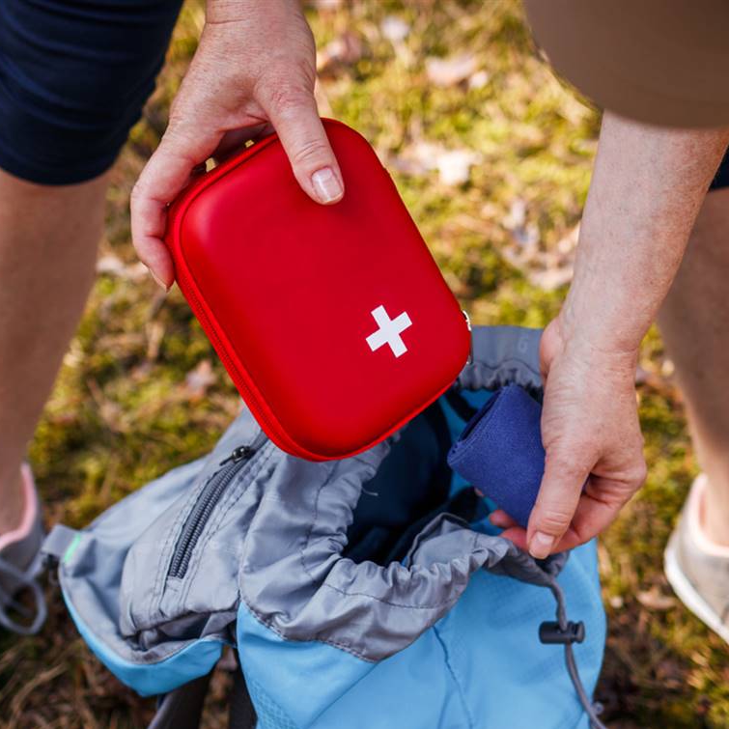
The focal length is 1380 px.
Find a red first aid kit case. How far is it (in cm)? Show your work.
Location: (317, 296)
Edges: (224, 163), (404, 421)
Apparent span = sqrt((404 - 224)^2 + (421 - 163)^2) = 315 px
Actual span ≈ 16.7 cm
Depth = focal length * actual span / apparent span = 1380 * 16.7 / 315 = 73.2 cm
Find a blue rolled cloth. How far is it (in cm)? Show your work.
Location: (503, 452)
Edges: (502, 388), (518, 523)
Apparent span = sqrt((518 - 502)^2 + (523 - 388)^2) = 136 px
Actual span ≈ 7.6 cm
Depth = focal length * actual span / apparent span = 1380 * 7.6 / 136 = 77.1 cm
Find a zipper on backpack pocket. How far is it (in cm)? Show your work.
Location: (210, 504)
Edges: (167, 574), (260, 434)
Apparent span = sqrt((260 - 167)^2 + (574 - 434)^2) = 168 px
Actual span ≈ 9.7 cm
Depth = focal length * actual span / apparent span = 1380 * 9.7 / 168 = 79.7 cm
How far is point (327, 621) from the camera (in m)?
0.727
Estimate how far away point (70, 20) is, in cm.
79.6
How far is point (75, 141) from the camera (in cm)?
85.5
